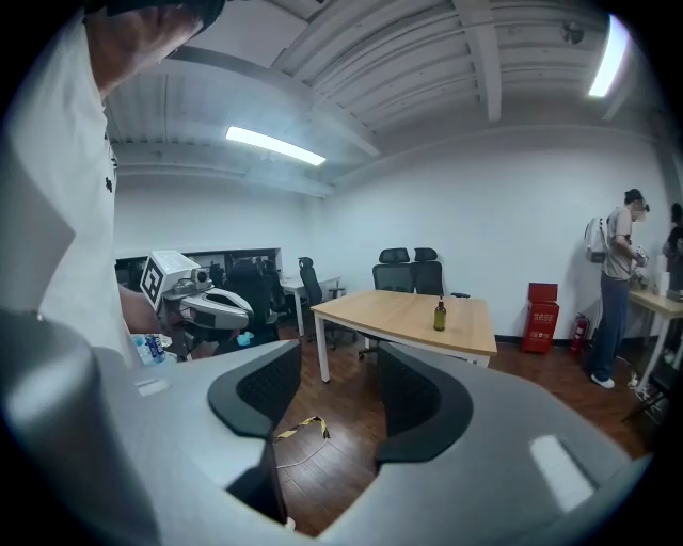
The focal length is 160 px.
Report the depth value at point <335, 252>. Use centimetres. Number only.
249

Estimate depth: point <257, 163>. Use centimetres. Number only.
153

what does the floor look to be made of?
It looks like dark brown wood or wood-effect planks.

If I'm looking through this camera, how far away is the point located at <440, 316> in centimetres? Number only.
61

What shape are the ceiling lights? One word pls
Rectangular

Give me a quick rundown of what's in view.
It's an office-type room with white walls, a dark wood-look floor, a light wooden table with a green bottle on it, and several black office chairs. One person stands close on the left near a white hand-held device, and another wearing a backpack is at a desk on the right. A red cabinet and a fire extinguisher are against the back wall, and dark gripper jaws are in the foreground.

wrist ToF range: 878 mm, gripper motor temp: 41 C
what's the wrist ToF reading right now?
The wrist ToF range reads 878 mm.

